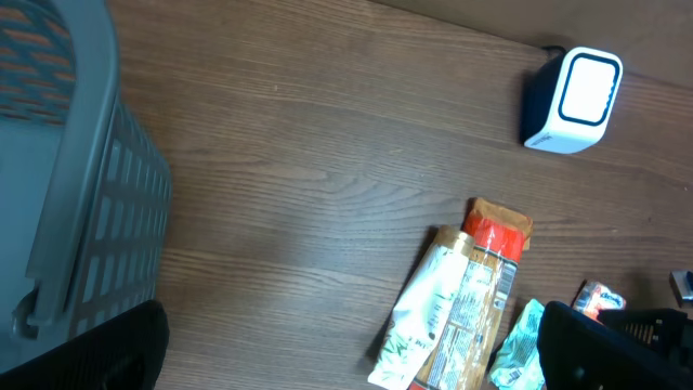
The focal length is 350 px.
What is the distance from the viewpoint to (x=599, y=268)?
52.1 centimetres

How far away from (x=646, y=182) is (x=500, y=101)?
0.280 meters

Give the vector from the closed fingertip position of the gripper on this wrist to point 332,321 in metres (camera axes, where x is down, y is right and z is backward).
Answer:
(0.123, -0.021, -0.345)

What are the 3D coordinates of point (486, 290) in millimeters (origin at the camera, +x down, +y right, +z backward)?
(120, 173, -443)

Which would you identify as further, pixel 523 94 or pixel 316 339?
pixel 523 94

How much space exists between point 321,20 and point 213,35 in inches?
5.71

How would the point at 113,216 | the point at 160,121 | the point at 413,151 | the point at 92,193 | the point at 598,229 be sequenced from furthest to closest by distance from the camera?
the point at 598,229
the point at 413,151
the point at 160,121
the point at 113,216
the point at 92,193

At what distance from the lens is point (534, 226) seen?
510mm

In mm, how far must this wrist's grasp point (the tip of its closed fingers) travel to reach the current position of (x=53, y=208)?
143

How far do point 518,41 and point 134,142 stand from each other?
21.52 inches

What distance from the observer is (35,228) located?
0.361 meters

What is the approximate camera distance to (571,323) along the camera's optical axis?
78mm

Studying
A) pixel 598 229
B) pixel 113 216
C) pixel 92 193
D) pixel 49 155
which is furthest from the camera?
pixel 598 229

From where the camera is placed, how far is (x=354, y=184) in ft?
1.531

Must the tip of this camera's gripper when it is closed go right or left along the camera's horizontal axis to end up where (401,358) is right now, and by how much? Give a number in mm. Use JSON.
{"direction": "right", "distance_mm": 61}

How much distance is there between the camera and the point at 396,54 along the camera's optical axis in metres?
0.502

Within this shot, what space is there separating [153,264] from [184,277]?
0.058 m

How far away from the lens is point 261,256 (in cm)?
43.4

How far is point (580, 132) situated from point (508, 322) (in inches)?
10.84

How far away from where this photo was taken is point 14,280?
352mm

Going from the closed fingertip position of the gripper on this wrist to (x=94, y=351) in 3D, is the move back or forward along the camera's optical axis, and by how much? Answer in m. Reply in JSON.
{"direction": "back", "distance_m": 0.026}

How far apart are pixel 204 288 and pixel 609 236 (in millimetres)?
583

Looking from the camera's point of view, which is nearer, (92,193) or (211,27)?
(92,193)

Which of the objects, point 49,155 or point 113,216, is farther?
point 49,155

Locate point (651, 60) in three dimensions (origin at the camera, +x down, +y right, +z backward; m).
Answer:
(-0.211, 0.467, -0.540)

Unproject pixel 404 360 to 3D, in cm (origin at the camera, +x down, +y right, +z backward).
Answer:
(19.3, 6.4, -41.2)

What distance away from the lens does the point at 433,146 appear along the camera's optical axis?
495 mm
